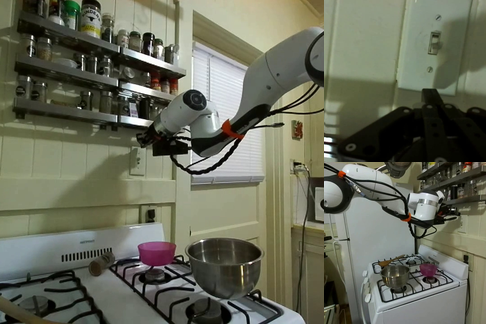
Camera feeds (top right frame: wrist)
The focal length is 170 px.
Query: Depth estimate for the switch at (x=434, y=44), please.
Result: Approx. 19.3 cm.
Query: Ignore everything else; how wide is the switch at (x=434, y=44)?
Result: Approx. 1.3 cm.
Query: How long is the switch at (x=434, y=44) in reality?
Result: Approx. 2.6 cm.
